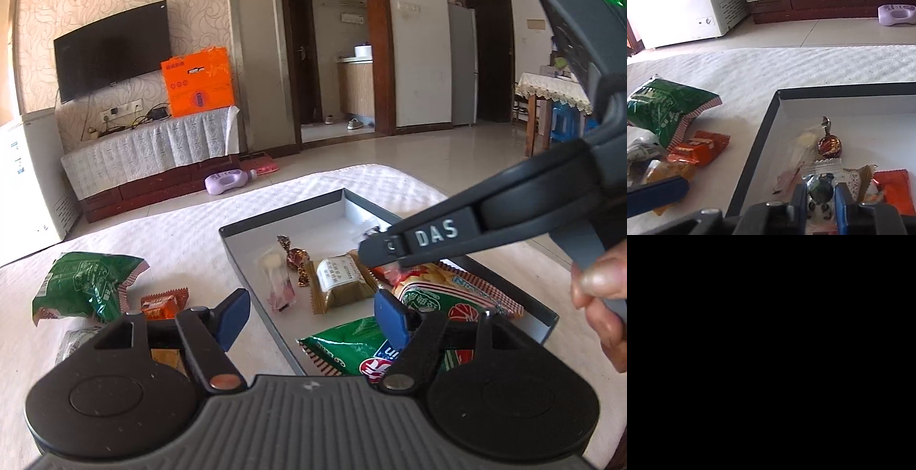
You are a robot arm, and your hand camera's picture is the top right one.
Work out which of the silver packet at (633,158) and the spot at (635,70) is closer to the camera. the silver packet at (633,158)
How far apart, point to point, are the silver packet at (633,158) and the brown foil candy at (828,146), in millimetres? around 233 millimetres
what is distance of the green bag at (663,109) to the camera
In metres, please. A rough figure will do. around 0.36 metres
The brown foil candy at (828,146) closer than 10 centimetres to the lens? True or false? false
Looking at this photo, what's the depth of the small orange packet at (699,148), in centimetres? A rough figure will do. around 32 centimetres
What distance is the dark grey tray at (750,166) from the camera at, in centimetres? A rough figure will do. around 27 centimetres
